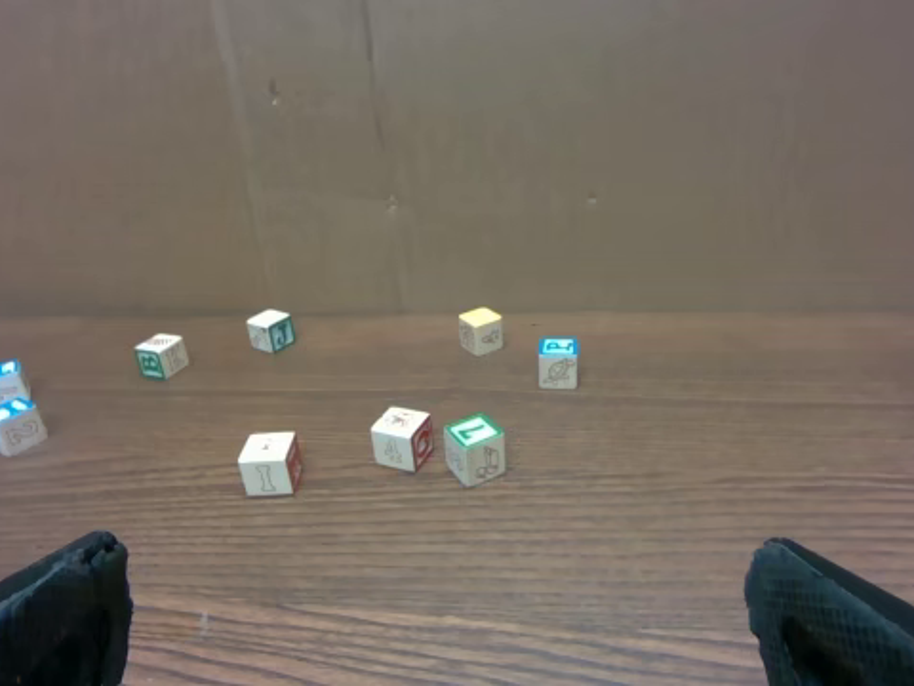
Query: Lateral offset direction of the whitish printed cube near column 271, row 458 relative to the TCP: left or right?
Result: left
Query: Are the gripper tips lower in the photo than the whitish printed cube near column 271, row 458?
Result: yes
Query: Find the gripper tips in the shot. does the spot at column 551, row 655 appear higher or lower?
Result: lower
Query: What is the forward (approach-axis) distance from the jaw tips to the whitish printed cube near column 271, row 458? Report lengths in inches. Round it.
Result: 10
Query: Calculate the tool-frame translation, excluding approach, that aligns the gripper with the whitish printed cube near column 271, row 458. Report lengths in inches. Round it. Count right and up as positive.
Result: [-5, -6]
